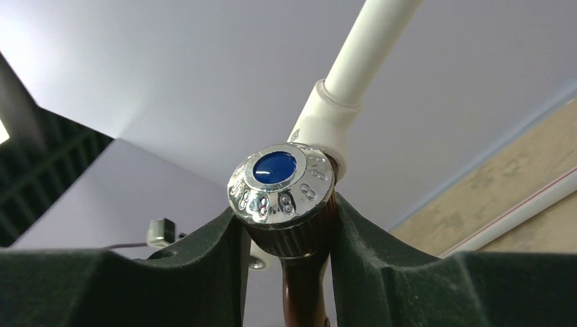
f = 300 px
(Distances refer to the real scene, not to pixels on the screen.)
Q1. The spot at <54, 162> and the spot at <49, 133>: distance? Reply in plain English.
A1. Straight-line distance, the spot at <54, 162> to the spot at <49, 133>: 0.271 m.

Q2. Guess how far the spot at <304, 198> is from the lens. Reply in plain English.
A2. The camera is separated from the spot at <304, 198> by 0.101 m.

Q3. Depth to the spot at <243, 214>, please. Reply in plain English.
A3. From the viewpoint of this photo, the spot at <243, 214> is 0.103 m away.

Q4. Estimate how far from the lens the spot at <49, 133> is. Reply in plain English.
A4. The spot at <49, 133> has a depth from the camera of 2.164 m.

